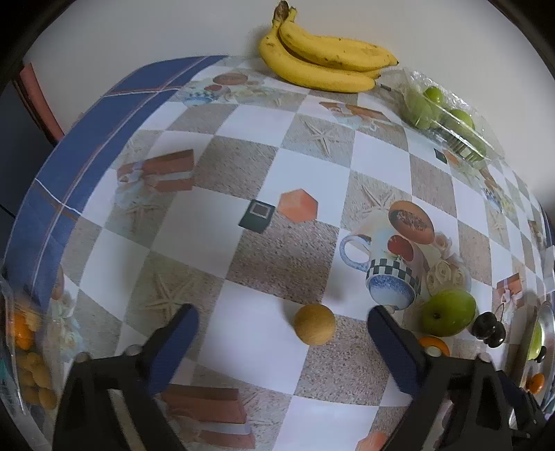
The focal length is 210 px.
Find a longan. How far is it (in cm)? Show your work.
Location: (315, 323)
Edge pixels: (297, 336), (332, 311)
Size in the image = √((332 - 297)² + (336 - 311)²) = 43 px
Real size ≈ 2.5 cm
Distance = focal length · real size / size in the image = 210 · 2.5 / 43 = 12.2 cm
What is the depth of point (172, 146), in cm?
17.8
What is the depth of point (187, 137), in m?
0.183
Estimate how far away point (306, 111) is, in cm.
20.4
